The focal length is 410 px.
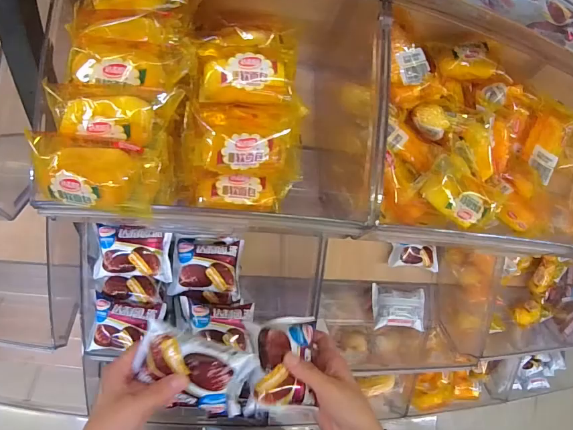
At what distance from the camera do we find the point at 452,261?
736mm

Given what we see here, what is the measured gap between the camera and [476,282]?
72.6 cm

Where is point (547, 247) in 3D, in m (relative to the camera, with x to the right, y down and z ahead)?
(0.320, 0.030, 0.428)

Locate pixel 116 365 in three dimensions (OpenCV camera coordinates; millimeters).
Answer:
(-148, 130, 320)

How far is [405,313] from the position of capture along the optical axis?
0.67 meters

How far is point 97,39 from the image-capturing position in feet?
1.01

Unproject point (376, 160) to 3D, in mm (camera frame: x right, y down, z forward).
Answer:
(81, -50, 362)

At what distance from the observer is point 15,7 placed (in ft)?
0.79

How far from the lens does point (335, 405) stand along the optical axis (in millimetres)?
355

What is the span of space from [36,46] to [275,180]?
252mm

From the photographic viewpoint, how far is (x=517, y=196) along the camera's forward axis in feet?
1.55

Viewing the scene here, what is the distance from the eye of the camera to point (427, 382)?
33.30 inches

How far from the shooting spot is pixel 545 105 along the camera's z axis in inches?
17.63
